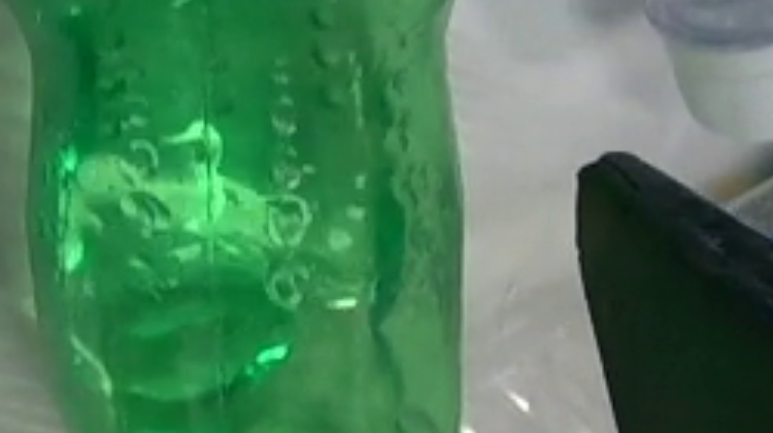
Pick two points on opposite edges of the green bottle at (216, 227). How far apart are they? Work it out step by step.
Physical size ≈ 5.8 cm
Endpoints: (29, 227), (459, 227)
Apparent size = 459 - 29 = 430 px
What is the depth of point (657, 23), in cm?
19.6
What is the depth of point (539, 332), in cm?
24.0
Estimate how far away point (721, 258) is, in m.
0.106
